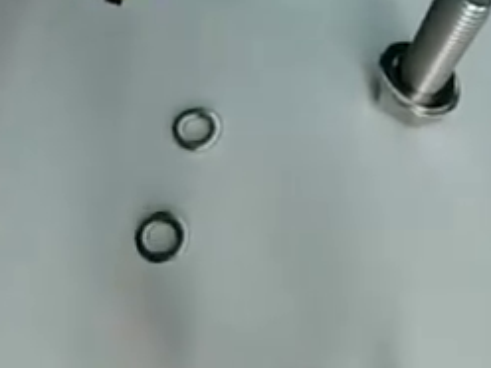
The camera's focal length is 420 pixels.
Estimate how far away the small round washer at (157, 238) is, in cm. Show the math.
Actual size ≈ 1.8 cm
Edges: (141, 256), (177, 219)
Size in the image = √((177 − 141)² + (256 − 219)²) = 52 px
Depth = focal length × actual size ÷ size in the image = 420 × 1.8 ÷ 52 = 14.5 cm
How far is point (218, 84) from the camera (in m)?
0.17
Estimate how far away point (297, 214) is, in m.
0.15
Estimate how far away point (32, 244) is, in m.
0.15
